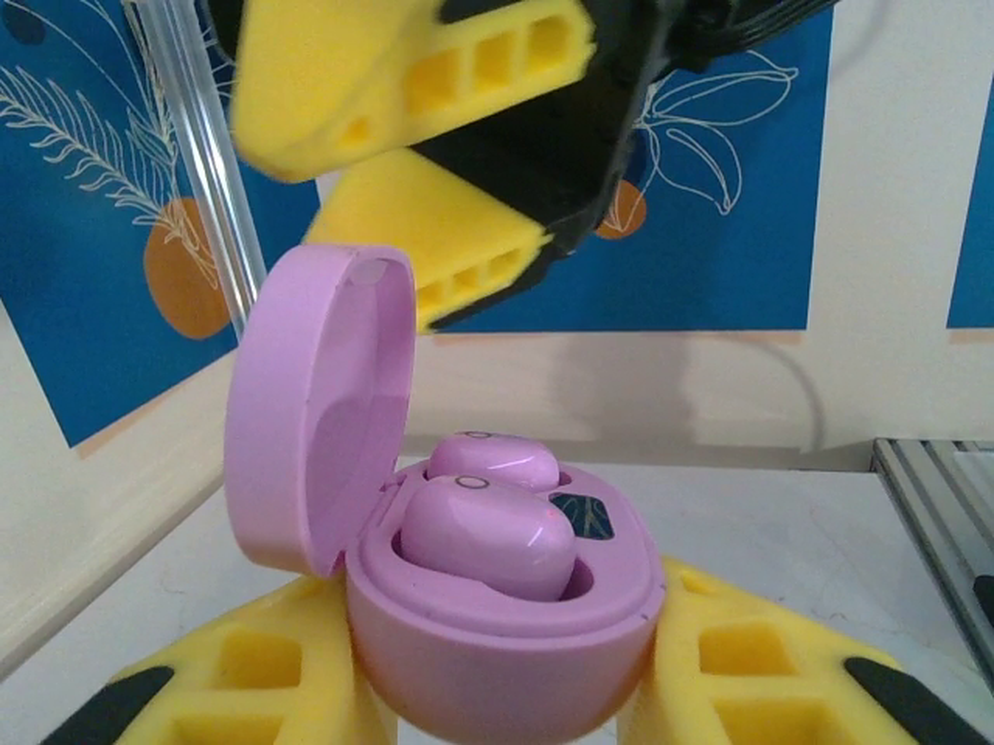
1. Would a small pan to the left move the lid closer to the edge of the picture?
no
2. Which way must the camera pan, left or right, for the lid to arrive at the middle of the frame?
left
